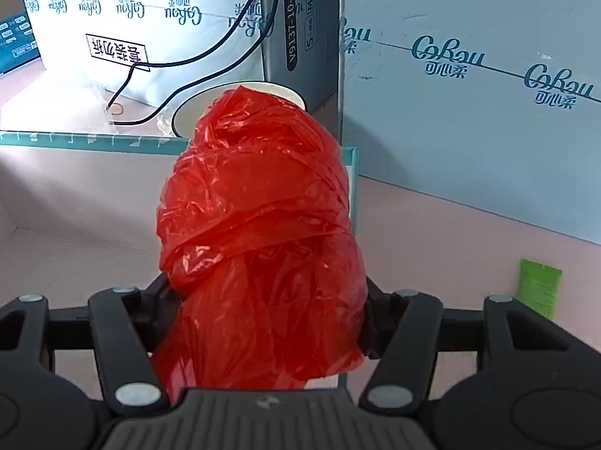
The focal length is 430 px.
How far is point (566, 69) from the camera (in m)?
0.237
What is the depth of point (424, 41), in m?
0.283
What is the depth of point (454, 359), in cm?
24.1
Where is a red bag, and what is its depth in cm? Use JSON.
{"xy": [261, 259], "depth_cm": 10.0}
